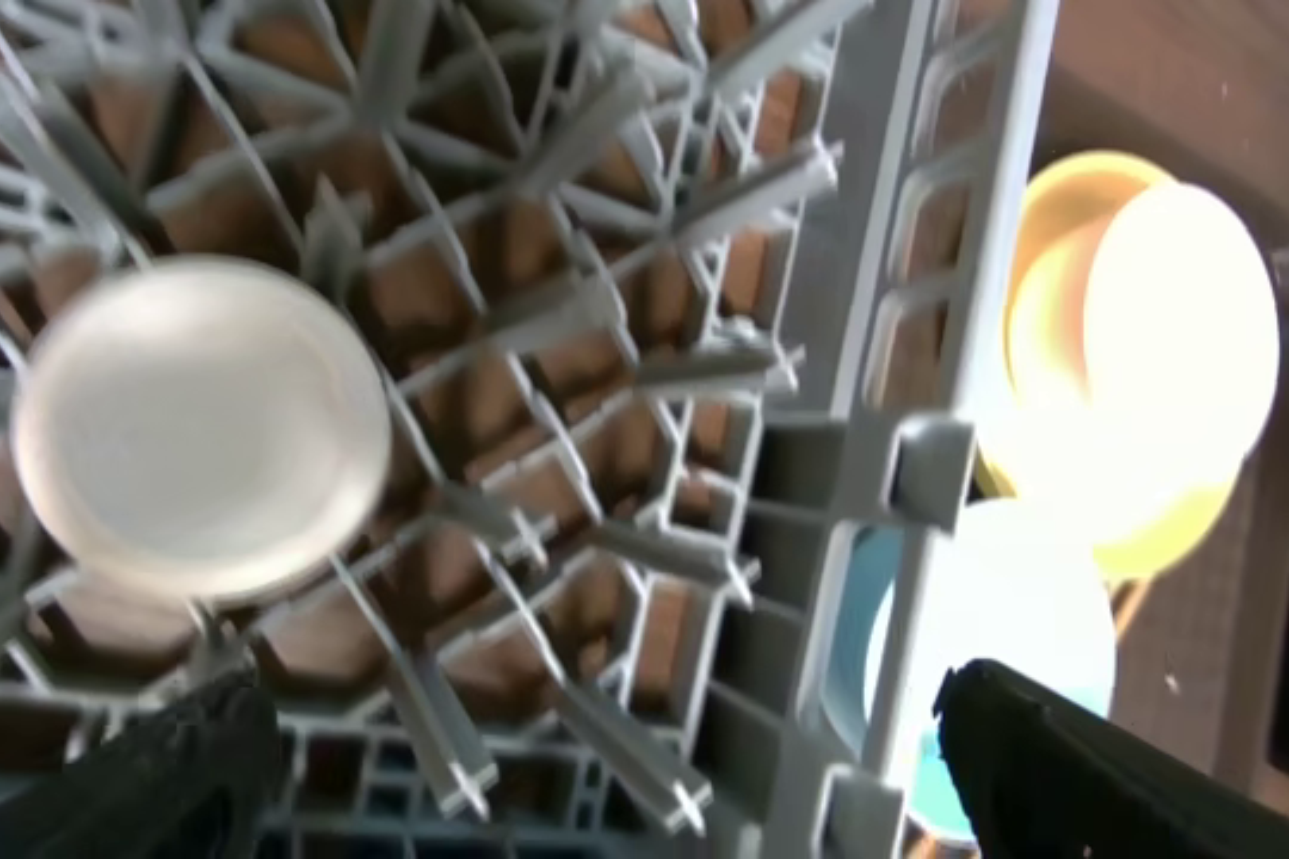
Could you tell me the width of the small white cup in cm? Number only. 6.0
Guess how far the small white cup is from the lens. [cm] Number only. 13.3
